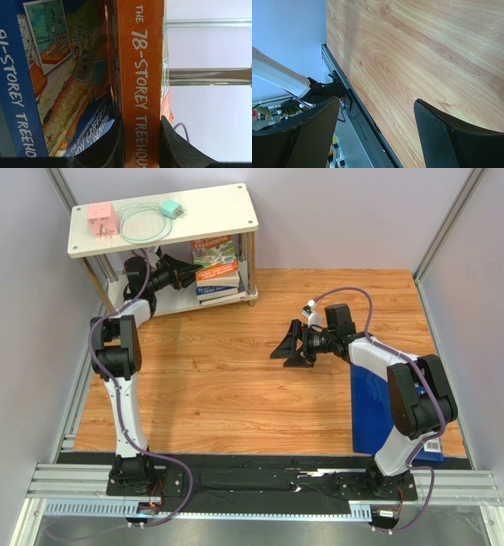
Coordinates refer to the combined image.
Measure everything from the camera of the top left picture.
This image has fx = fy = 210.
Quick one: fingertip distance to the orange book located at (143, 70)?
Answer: 2.1in
